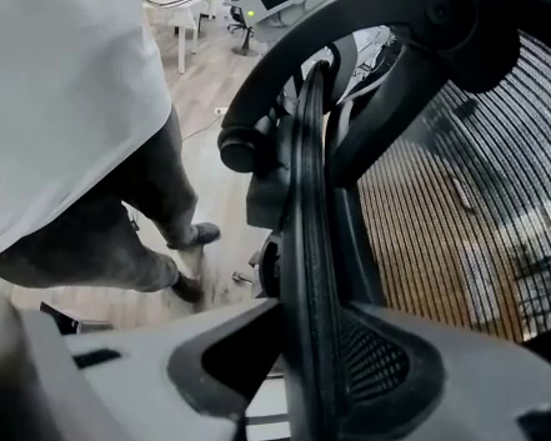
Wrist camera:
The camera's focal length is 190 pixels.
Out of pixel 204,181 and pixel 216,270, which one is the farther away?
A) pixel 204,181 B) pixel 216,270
A)

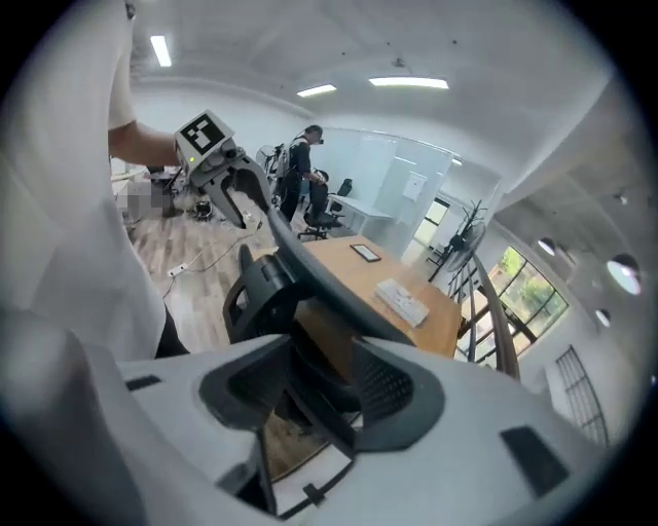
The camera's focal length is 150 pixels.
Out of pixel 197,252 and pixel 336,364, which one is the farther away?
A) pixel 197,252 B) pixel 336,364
A)

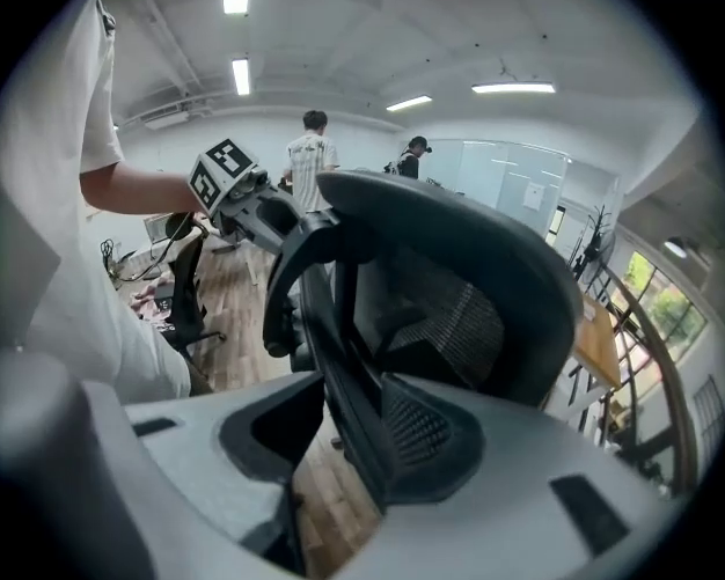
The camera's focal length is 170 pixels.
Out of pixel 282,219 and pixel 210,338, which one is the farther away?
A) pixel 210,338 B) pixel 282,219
A)

